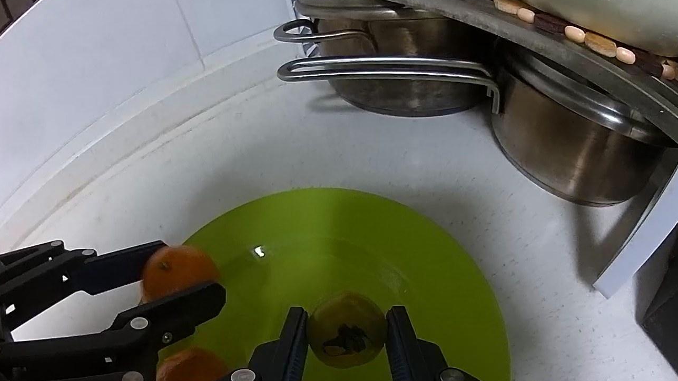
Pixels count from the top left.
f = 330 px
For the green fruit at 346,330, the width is 28 mm.
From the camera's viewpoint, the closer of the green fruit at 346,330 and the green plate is the green fruit.
